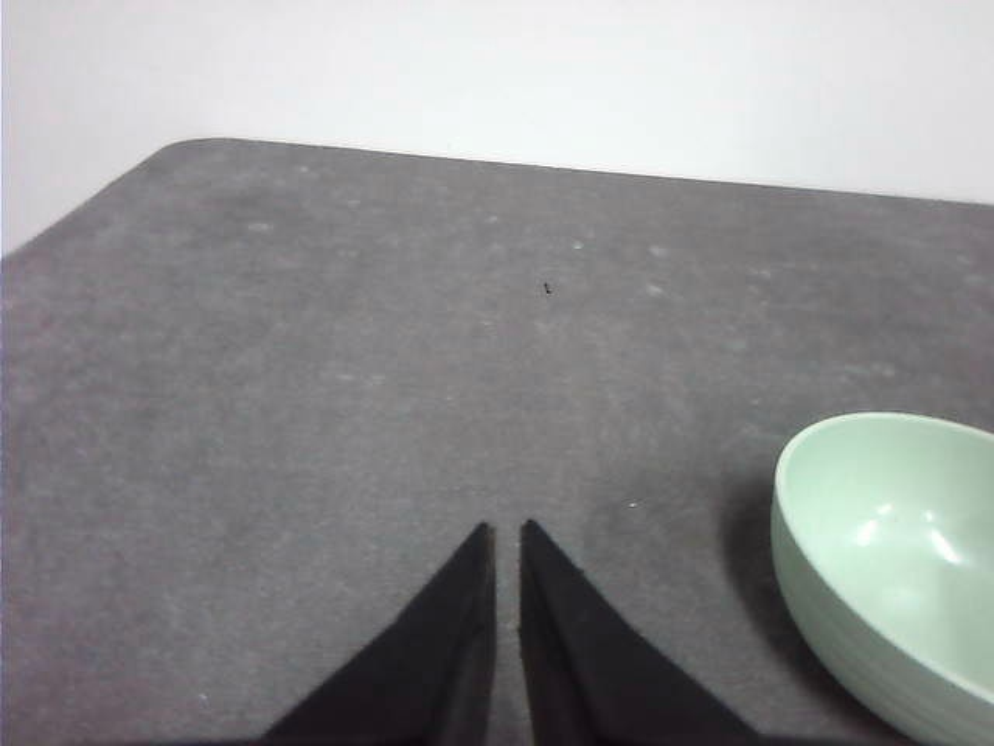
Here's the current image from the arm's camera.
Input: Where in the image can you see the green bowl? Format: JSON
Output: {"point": [893, 568]}
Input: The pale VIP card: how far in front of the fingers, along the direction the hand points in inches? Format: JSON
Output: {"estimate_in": null}
